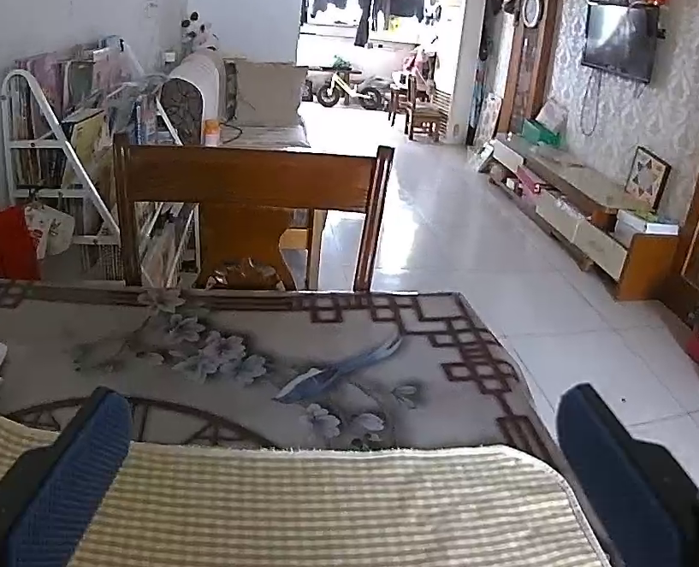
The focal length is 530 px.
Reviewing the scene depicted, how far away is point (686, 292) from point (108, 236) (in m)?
2.578

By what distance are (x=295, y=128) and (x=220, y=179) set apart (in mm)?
2747

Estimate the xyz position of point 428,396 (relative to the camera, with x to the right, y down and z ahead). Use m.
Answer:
(0.091, 0.131, 0.595)

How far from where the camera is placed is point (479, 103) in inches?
192.08

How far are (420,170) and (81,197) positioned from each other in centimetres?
340.4

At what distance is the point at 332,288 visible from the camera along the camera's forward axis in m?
2.330

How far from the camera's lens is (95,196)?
3.414ft

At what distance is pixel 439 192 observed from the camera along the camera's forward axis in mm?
3700

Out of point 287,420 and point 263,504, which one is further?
point 287,420

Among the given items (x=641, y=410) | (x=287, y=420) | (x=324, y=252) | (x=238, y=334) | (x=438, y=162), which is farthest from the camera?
(x=438, y=162)

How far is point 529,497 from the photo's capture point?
1.509 ft

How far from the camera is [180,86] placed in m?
1.895

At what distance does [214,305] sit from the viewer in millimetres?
714

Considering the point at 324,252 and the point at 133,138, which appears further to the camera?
the point at 324,252

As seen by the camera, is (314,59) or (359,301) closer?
(359,301)

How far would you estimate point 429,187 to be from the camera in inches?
148.51

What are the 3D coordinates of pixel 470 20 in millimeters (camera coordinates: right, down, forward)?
(1198, -2562, 4620)

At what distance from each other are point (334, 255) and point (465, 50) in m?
3.253

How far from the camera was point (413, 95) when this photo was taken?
16.968ft

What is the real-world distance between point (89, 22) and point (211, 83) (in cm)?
115.5

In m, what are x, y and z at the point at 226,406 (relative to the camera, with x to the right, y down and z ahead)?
(-0.131, 0.133, 0.545)

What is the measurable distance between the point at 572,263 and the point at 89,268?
255.7 cm

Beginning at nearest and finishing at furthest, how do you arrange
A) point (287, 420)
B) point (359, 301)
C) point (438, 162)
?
1. point (287, 420)
2. point (359, 301)
3. point (438, 162)
